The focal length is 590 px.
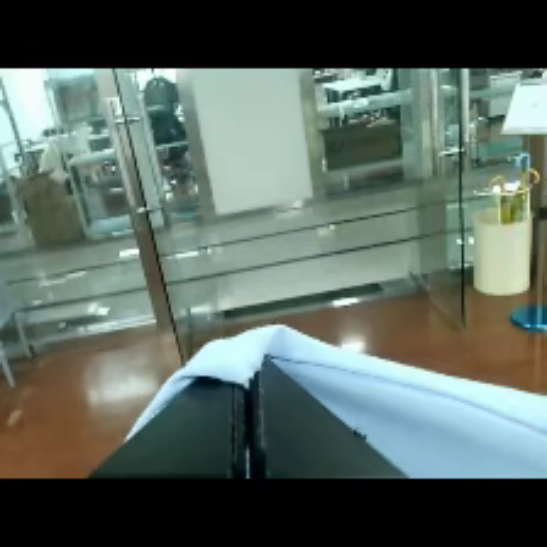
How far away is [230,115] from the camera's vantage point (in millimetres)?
1432

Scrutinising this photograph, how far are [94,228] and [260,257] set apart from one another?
44.9 cm

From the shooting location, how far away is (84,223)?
154.9 cm

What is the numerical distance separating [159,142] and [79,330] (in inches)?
23.03

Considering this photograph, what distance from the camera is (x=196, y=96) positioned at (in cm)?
141.3

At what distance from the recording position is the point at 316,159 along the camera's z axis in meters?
1.508

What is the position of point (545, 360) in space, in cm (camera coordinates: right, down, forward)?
(59.1, 15.7, 119.3)

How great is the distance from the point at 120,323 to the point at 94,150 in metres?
0.488

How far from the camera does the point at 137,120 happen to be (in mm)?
1419

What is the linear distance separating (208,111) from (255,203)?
26.1 centimetres

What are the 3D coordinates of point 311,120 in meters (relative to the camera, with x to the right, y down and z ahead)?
(0.141, -0.407, 1.469)

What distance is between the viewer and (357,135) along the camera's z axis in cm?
150.6

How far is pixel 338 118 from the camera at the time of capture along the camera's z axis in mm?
1481

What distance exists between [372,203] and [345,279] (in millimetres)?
225

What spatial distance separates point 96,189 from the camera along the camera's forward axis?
4.950 ft

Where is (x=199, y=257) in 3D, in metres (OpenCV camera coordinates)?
(-0.150, -0.068, 1.572)

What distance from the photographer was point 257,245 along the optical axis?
1579 mm

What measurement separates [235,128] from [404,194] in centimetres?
48.9
